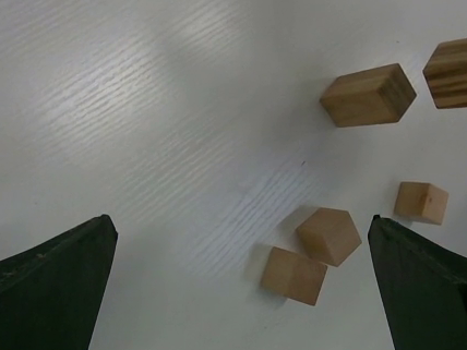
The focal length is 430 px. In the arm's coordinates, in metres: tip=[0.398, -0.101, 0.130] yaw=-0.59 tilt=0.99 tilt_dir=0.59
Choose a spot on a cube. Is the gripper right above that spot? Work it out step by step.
Cube: at (372, 97)
Going straight down, the gripper lands at: (143, 209)
Error right in the picture ≈ 0.141 m
Error up in the picture ≈ 0.072 m
Picture right, in the arm's axes = (cos(yaw), sin(yaw)) = (cos(-0.59), sin(-0.59)) = (0.831, -0.556)
Picture up, in the arm's axes = (-sin(yaw), cos(yaw)) = (0.556, 0.831)
Move = error right × picture right + error up × picture up = 0.141 × (0.831, -0.556) + 0.072 × (0.556, 0.831) = (0.157, -0.019) m
Goal = tip + move = (0.398, -0.101) + (0.157, -0.019) = (0.555, -0.120) m
Length of the move = √(0.157² + (-0.019)²) = 0.158 m
Lined up (within 0.02 m)? 0.158 ≥ 0.02, so no
